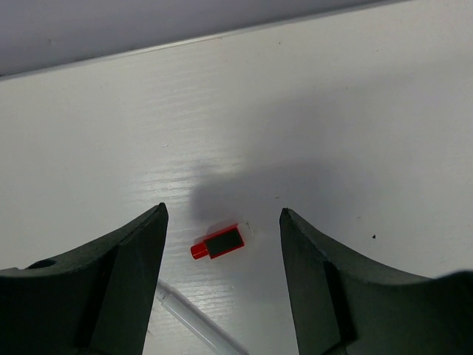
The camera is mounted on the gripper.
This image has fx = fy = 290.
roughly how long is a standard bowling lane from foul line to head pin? It's 60 feet, or about 18.3 metres, from the foul line to the head pin.
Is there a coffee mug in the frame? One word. No
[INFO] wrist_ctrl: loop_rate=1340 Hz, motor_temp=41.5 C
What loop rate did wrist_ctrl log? The logged loop rate was 1340 Hz.
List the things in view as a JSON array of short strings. ["left black gripper finger", "right black gripper finger", "small red and black object", "translucent whitish rod", "pale flat surface", "greyish band along the top"]
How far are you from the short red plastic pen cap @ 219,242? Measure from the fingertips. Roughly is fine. 4cm
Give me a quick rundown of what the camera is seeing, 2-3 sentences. Two black gripper fingers come in from the bottom of the frame over a pale, flat surface. A small red and black object sits between them, with a clear or whitish rod-like item near the left finger. A greyish band runs along the top edge, and soft shadows fall across the surface.
